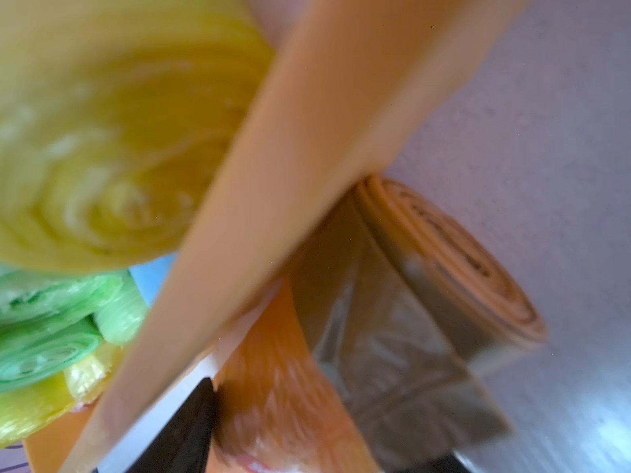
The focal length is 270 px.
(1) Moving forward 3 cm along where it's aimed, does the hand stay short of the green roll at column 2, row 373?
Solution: no
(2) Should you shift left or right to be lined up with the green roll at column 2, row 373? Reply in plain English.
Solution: From the hand's current position, the green roll at column 2, row 373 is to the left.
